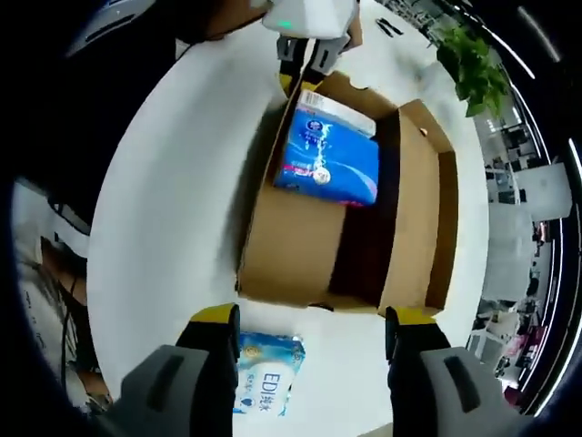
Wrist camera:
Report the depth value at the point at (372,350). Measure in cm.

Approx. 29.5 centimetres.

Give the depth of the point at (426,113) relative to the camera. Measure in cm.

Approx. 22.7 centimetres.

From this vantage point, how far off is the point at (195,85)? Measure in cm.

Approx. 21.9 centimetres.

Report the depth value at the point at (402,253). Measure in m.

Approx. 0.215 metres.

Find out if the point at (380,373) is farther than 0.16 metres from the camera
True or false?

True.

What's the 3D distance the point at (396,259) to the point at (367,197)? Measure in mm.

Approx. 87 millimetres.

